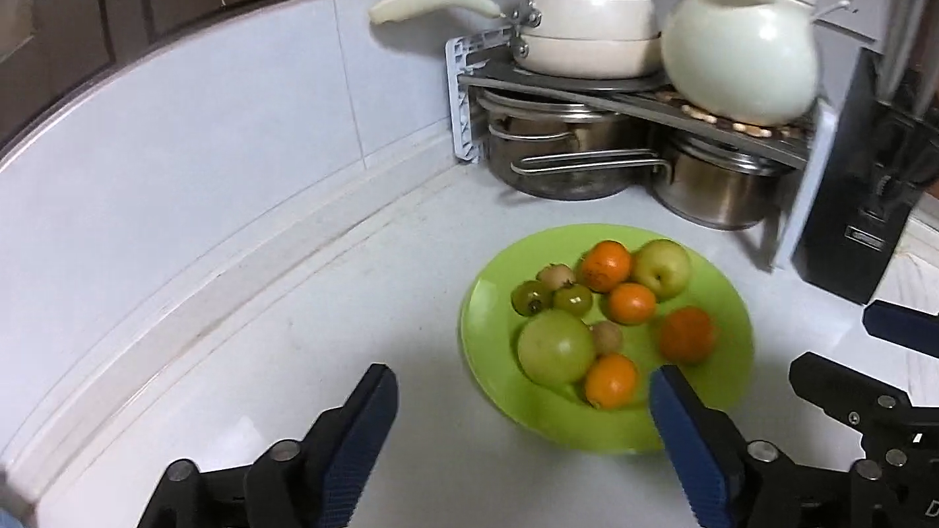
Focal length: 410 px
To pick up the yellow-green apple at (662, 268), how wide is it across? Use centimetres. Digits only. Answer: 4.8
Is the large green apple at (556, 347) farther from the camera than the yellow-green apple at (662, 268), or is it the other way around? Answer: yellow-green apple
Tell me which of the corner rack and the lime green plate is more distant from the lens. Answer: corner rack
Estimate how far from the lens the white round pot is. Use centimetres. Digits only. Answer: 25.3
